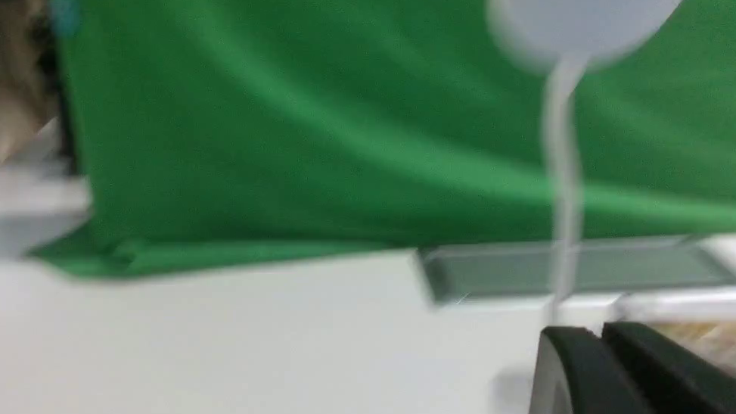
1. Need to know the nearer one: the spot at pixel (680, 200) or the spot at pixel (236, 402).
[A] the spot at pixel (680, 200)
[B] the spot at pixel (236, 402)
B
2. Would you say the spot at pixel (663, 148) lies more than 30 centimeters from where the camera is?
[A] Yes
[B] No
A
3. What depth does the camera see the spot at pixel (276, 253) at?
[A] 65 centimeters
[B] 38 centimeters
A
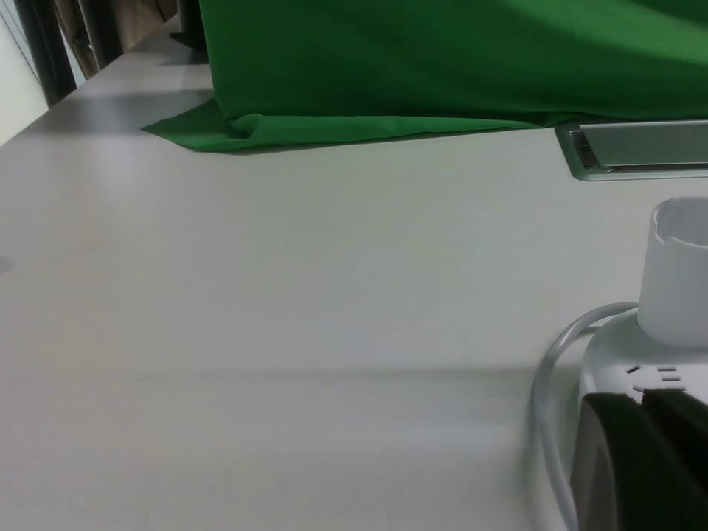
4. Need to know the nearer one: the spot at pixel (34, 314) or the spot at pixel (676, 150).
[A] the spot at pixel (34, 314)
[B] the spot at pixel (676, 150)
A
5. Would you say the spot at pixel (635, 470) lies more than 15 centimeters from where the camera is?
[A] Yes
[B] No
B
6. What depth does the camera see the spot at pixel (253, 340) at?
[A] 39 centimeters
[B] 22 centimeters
A
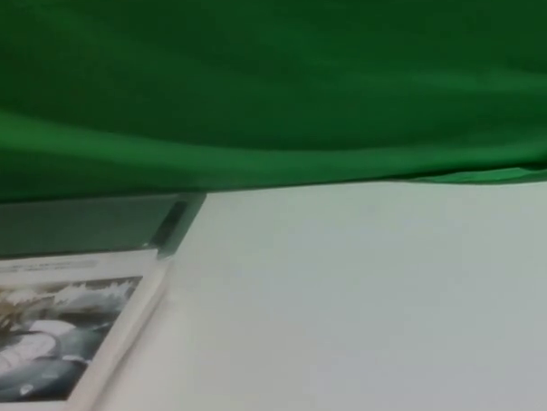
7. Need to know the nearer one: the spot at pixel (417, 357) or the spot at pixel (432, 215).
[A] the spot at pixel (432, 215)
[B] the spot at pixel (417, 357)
B
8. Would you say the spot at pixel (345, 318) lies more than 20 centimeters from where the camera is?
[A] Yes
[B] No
A
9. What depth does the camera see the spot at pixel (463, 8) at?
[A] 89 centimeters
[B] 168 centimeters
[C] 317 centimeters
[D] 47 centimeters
D
